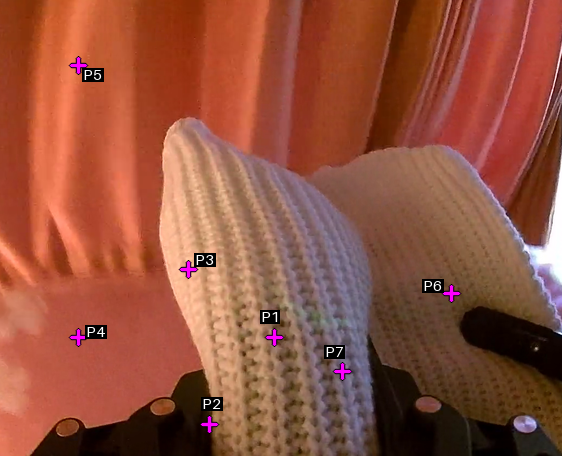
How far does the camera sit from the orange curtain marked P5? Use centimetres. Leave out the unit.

32

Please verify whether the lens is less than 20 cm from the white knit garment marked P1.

Yep

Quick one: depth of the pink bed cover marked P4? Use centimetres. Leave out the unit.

40

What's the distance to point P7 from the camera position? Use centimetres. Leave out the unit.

8

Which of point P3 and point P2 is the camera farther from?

point P3

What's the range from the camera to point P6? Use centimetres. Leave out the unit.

15

